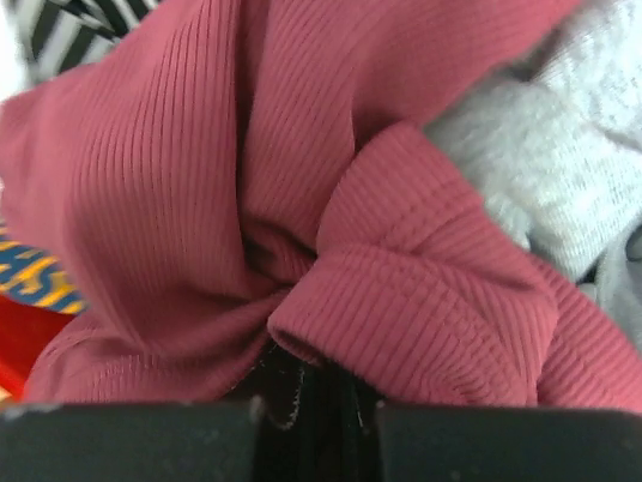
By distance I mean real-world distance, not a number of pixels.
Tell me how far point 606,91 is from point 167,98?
125mm

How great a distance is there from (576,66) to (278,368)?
0.402 feet

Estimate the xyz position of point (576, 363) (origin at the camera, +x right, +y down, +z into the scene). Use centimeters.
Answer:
(6.1, 2.9, 10.8)

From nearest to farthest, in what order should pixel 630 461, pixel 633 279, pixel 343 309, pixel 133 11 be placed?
pixel 630 461 < pixel 343 309 < pixel 633 279 < pixel 133 11

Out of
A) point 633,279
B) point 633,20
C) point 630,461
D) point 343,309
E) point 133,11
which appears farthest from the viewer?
point 133,11

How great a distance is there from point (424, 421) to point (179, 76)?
3.89 inches

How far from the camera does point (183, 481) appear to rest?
0.030 metres

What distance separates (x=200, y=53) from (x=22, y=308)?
0.583 feet

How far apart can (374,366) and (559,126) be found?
0.320 ft

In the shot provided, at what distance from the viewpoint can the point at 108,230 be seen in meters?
0.114

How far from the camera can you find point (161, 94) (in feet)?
0.355

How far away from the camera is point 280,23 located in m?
0.112

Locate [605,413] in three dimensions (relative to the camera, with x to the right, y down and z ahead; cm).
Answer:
(2.1, 1.2, 3.3)

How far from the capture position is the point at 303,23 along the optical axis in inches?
4.39

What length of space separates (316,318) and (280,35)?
6.7cm

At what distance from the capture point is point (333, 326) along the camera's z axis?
9.0 centimetres

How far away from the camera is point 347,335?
0.292 ft

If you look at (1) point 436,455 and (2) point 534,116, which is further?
(2) point 534,116

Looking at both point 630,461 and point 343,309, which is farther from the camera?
point 343,309

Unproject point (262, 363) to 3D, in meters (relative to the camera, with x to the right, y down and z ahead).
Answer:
(-0.012, 0.025, 0.095)

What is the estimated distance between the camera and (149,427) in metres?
0.033

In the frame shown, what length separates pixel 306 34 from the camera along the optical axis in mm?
111
